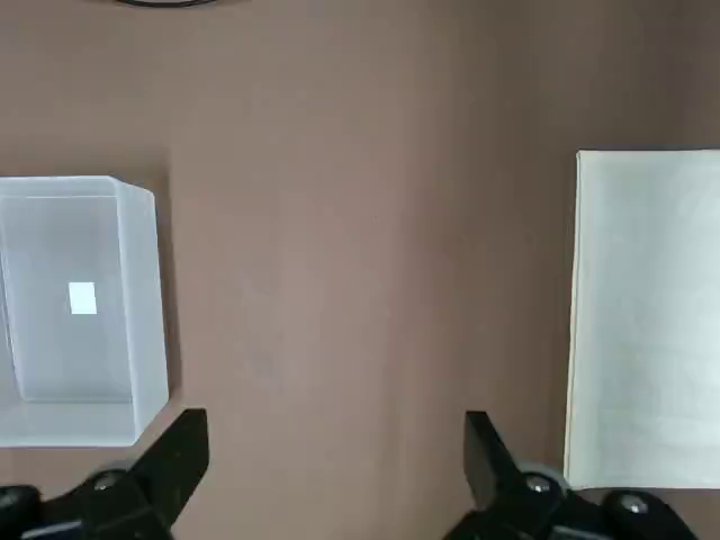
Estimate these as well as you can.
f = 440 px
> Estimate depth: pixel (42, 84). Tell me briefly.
58.0 cm.
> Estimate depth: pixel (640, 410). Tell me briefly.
60.8 cm.
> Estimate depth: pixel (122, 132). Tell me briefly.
58.5 cm.
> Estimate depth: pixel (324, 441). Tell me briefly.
63.1 cm.
